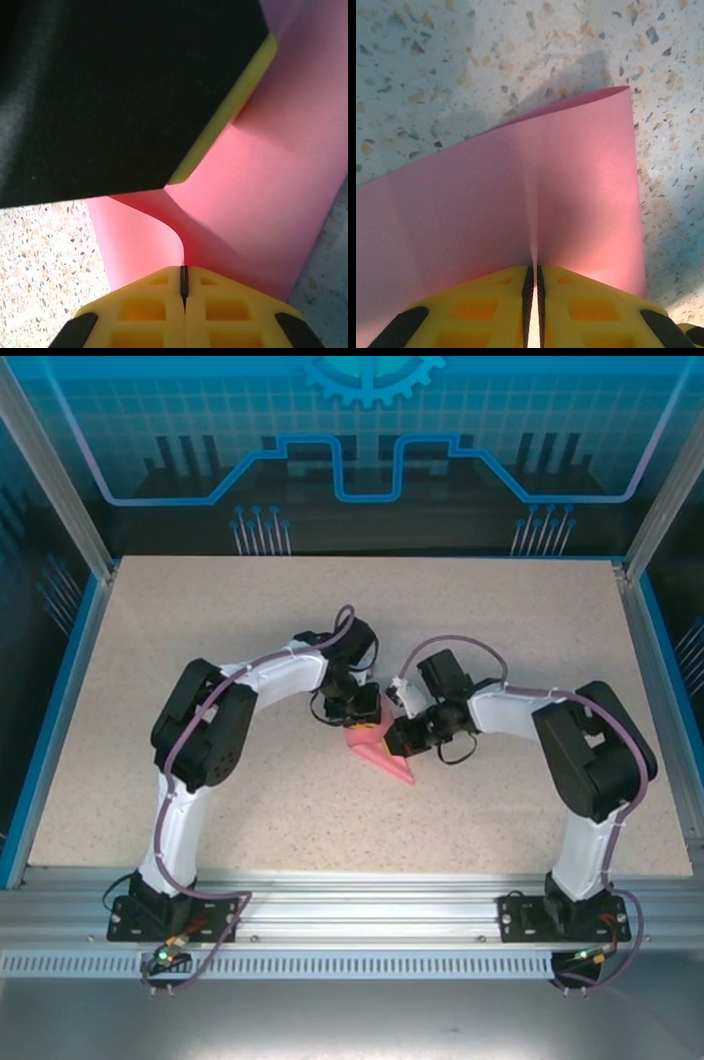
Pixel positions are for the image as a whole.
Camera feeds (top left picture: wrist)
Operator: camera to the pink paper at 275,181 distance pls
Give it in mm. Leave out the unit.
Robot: 83
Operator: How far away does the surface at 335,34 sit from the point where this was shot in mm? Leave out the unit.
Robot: 73
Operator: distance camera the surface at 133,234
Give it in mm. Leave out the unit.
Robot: 114
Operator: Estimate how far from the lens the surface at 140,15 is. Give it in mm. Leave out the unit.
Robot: 38
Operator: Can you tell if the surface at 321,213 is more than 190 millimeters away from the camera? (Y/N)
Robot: N.
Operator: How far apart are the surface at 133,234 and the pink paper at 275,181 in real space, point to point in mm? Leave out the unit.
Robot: 60
